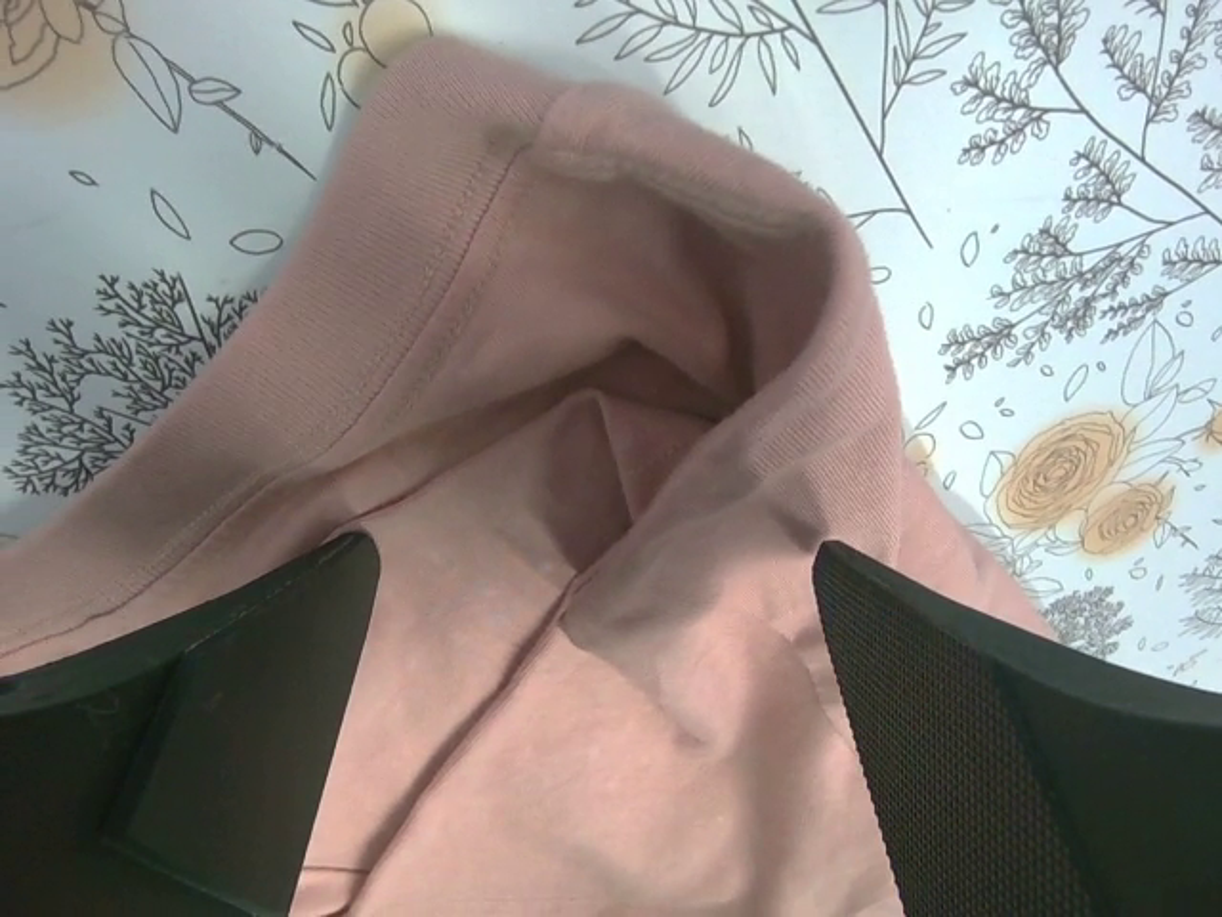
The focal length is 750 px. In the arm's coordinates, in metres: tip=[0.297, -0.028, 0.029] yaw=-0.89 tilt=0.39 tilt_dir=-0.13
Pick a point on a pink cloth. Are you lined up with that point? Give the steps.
Pink cloth: at (562, 352)
Where the gripper would land: (576, 525)
Offset right in the picture ≈ -0.002 m
Offset up in the picture ≈ 0.042 m
Picture right, in the arm's axes = (cos(yaw), sin(yaw)) = (cos(-0.89), sin(-0.89)) = (0.629, -0.777)
Picture up, in the arm's axes = (-sin(yaw), cos(yaw)) = (0.777, 0.629)
Move = offset right · picture right + offset up · picture up = -0.002 · (0.629, -0.777) + 0.042 · (0.777, 0.629) = (0.031, 0.028) m
New position = tip + move = (0.297, -0.028) + (0.031, 0.028) = (0.328, 0.000) m
Distance to move = √(0.031² + 0.028²) = 0.042 m
Lined up (within 0.02 m)? 0.042 ≥ 0.02, so no
